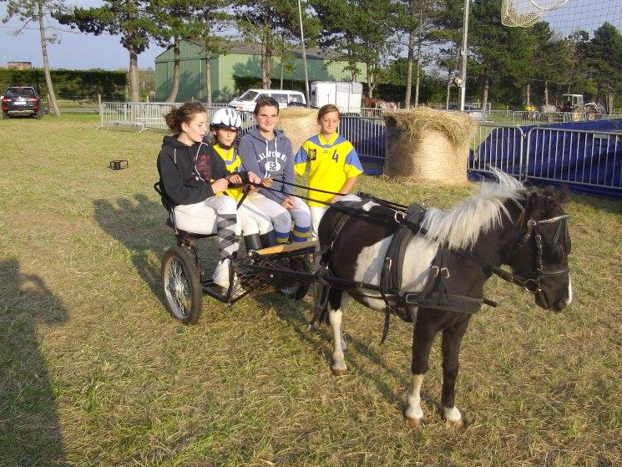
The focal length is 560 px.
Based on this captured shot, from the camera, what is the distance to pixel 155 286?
20.5ft

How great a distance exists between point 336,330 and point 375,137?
10930 mm

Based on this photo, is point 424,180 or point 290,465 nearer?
point 290,465

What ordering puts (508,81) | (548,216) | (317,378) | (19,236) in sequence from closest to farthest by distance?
1. (548,216)
2. (317,378)
3. (19,236)
4. (508,81)

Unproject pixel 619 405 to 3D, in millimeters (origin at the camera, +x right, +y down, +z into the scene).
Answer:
(2112, 1177, 3839)

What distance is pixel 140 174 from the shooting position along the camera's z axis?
1353cm

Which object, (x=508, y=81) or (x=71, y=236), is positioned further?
(x=508, y=81)

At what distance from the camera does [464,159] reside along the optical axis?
11.7 meters

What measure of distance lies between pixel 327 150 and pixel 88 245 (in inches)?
163

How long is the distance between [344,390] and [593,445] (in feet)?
5.35

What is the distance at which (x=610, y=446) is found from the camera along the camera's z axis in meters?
3.45

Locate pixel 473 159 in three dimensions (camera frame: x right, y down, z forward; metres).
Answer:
(3.79, -1.71, 12.89)

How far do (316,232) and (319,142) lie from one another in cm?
86

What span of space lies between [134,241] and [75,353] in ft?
11.4

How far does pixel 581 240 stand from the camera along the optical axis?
25.6 ft

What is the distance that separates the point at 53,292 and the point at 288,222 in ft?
9.16

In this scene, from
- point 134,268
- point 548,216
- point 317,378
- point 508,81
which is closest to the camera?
point 548,216

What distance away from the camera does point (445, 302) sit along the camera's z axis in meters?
3.22

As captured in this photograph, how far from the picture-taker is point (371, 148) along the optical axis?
14826 mm

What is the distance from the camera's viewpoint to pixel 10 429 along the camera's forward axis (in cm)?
364

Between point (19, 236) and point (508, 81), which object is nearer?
point (19, 236)

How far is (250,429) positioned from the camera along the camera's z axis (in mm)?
3652

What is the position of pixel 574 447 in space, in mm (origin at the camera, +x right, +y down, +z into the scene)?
(1615, 1306, 3445)
